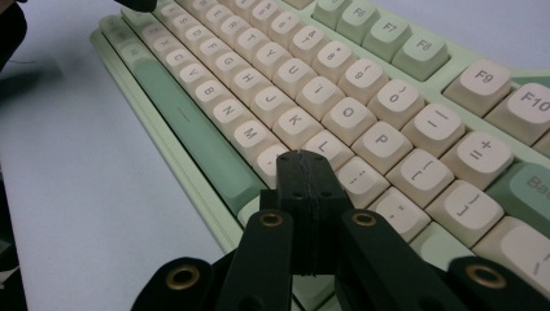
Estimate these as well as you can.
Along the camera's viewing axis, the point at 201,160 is 0.13 m out.
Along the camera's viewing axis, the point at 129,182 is 0.16 m out.
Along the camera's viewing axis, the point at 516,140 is 0.11 m out.
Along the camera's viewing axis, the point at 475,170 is 0.10 m out.
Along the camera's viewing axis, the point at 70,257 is 0.15 m out.
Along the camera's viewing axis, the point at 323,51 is 0.14 m out.
